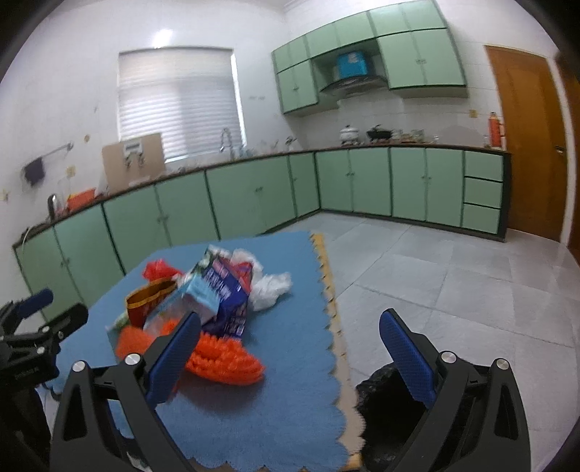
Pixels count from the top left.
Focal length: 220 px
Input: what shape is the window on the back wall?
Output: it's a tall rectangle.
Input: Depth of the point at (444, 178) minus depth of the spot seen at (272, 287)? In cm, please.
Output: 120 centimetres
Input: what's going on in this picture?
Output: a gripper's dark fingers are in front of a blue-topped table with a pile of colourful packets and bags on it, in a kitchen with green cabinets and a tiled floor.
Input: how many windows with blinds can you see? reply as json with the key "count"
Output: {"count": 1}
